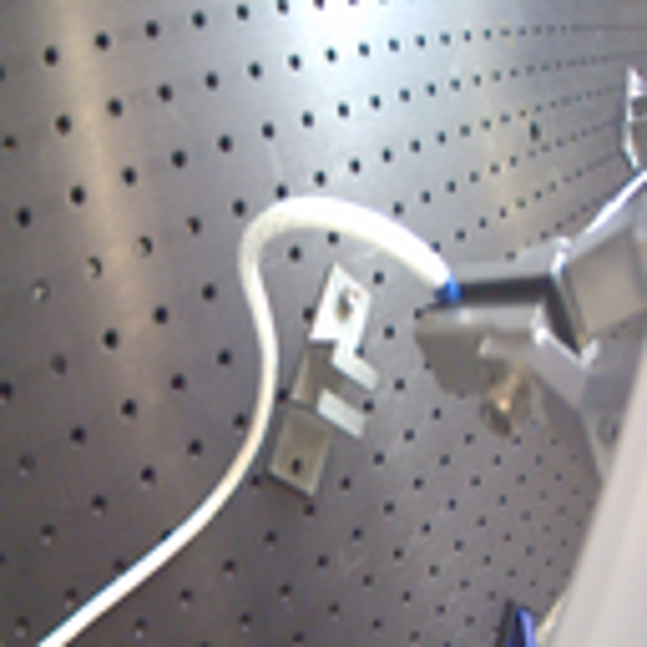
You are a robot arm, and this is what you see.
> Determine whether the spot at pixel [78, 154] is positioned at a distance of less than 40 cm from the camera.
yes
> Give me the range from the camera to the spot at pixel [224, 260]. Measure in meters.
0.247
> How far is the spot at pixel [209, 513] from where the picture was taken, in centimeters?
23.3
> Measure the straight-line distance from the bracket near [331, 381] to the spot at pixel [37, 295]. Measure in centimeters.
14.5
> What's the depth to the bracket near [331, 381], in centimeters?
27.1
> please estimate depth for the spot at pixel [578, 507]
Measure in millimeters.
431
